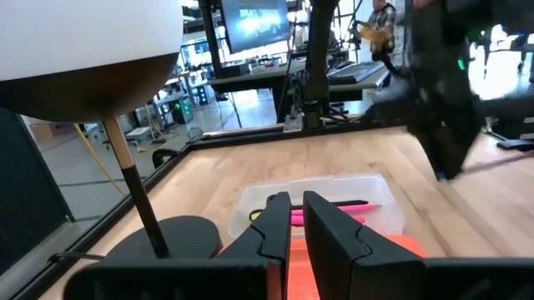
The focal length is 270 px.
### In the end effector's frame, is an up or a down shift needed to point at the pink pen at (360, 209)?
Down

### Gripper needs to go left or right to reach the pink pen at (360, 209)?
Right

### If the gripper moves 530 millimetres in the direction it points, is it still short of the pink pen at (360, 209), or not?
No

